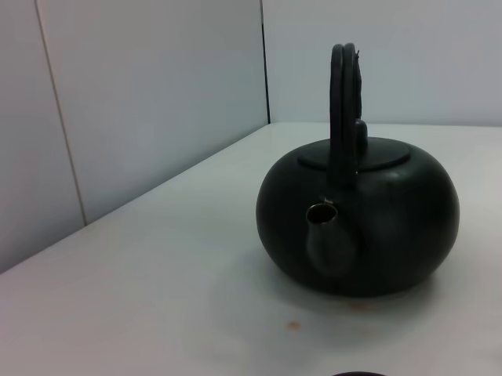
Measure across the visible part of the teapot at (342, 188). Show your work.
Actual size ≈ 11.7 cm
Edge pixels: (264, 246), (405, 143)
Size in the image = √((405 - 264)² + (246 - 143)²) = 175 px
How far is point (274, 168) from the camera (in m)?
0.337
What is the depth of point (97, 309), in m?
0.335
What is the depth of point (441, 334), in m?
0.277
